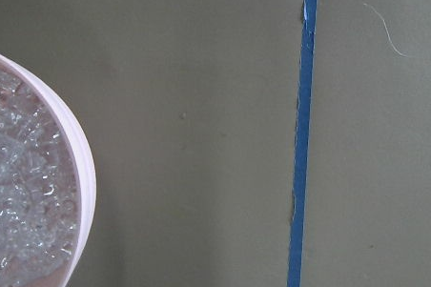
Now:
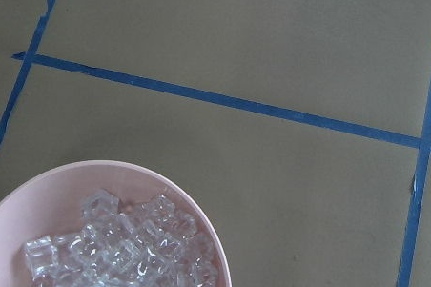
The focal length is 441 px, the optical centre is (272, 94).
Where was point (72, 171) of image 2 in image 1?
out of view
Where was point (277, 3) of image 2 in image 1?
out of view
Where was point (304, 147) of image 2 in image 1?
out of view
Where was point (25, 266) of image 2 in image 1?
out of view
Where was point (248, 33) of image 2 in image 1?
out of view
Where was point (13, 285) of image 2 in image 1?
out of view
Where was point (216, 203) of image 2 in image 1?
[80, 73]
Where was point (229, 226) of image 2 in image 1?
[100, 95]
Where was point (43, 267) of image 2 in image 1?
out of view
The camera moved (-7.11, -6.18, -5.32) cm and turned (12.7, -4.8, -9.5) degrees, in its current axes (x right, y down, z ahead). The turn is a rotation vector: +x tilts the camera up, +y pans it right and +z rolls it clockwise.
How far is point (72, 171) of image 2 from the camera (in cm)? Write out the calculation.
Match in image 1: out of view, so can't triangulate
Depth by eye: about 33.0 cm
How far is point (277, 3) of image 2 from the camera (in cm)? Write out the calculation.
Match in image 1: out of view, so can't triangulate
Depth by eye: about 45.2 cm
